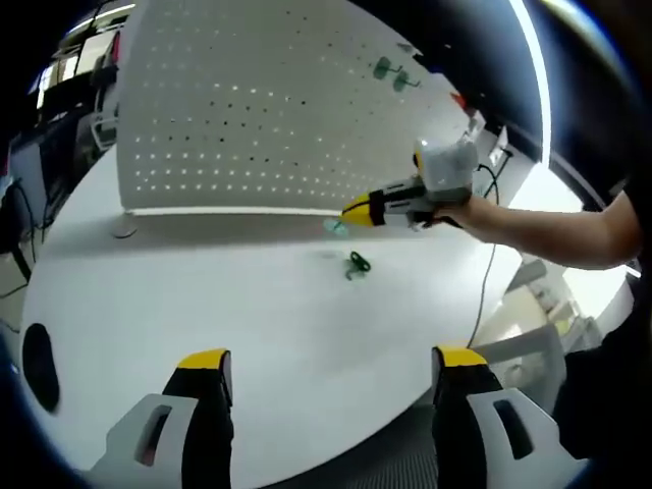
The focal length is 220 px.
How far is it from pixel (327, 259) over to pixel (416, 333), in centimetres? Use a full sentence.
Between pixel (327, 259) and pixel (416, 333), the distance is 18.7cm.
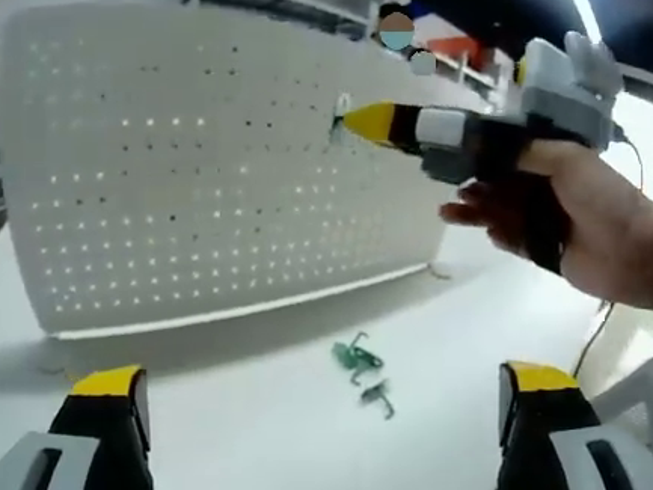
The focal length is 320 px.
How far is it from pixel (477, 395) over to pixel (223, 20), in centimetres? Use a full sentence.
Between pixel (477, 395) and pixel (223, 20), the distance is 52.1cm.
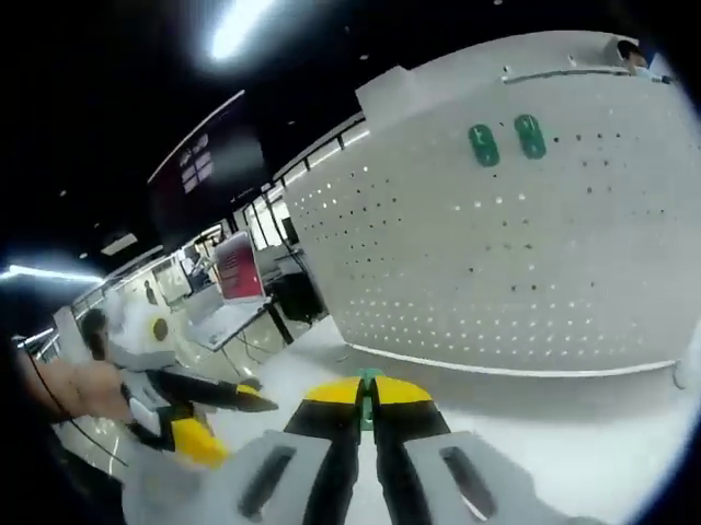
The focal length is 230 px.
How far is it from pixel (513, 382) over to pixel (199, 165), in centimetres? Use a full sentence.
Between pixel (513, 382) and pixel (199, 165), the distance is 95.1cm.
